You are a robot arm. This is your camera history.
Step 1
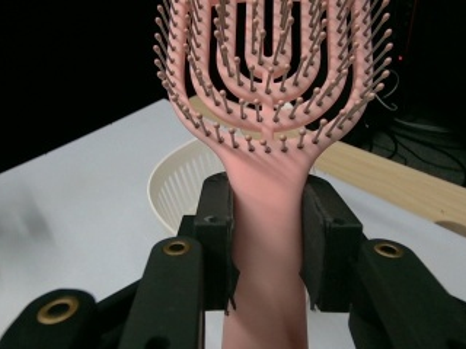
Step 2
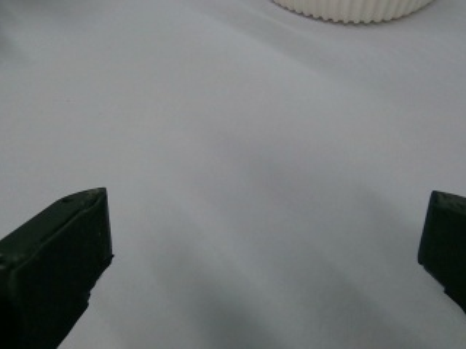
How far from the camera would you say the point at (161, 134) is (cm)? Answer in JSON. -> {"result_cm": 17.8}
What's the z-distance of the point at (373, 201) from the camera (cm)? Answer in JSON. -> {"result_cm": 13.9}
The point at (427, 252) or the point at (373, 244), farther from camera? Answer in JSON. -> {"result": "point at (373, 244)"}
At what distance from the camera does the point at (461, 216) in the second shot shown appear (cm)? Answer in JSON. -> {"result_cm": 7.5}
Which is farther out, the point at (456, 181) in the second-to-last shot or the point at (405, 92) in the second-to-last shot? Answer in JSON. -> {"result": "point at (405, 92) in the second-to-last shot"}
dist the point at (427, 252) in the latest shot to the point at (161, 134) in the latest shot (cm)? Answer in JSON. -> {"result_cm": 13.8}
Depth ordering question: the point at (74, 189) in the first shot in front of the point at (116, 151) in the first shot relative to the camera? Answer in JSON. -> {"result": true}
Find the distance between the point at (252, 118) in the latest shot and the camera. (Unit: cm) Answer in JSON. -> {"result_cm": 17.8}
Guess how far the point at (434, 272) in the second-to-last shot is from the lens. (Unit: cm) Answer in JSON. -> {"result_cm": 27.4}
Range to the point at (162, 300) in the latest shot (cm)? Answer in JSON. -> {"result_cm": 12.3}
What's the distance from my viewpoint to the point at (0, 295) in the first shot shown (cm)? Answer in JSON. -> {"result_cm": 32.8}
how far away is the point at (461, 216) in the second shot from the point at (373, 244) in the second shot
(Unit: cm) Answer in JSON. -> {"result_cm": 5.6}
